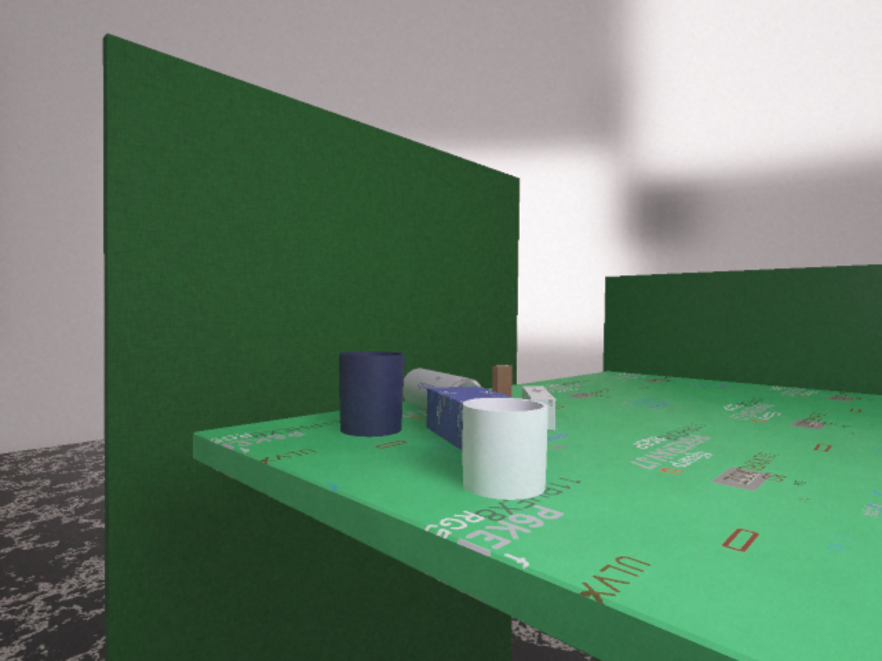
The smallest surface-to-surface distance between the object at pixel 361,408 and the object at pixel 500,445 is 15.5 cm.
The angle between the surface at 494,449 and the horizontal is 89°.
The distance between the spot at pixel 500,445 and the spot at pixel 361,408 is 21.9 cm.
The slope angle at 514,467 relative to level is 89°.
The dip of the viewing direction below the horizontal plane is 2°.
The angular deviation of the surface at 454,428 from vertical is 0°.
